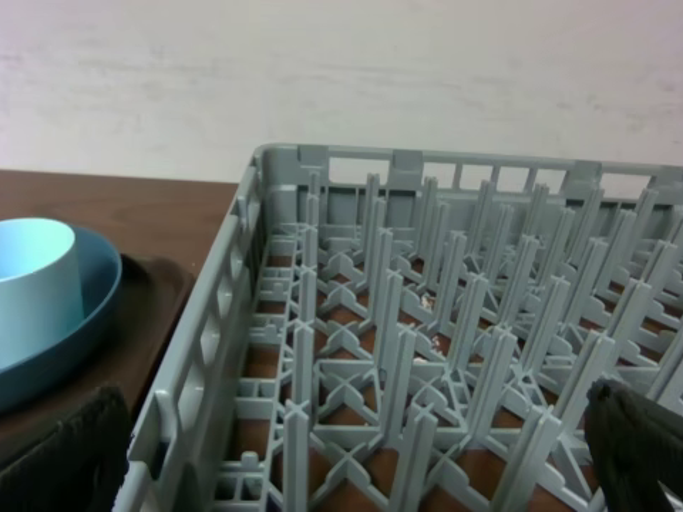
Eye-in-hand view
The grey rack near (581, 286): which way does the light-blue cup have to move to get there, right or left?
Right
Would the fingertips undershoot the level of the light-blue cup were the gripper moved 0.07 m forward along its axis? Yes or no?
Yes
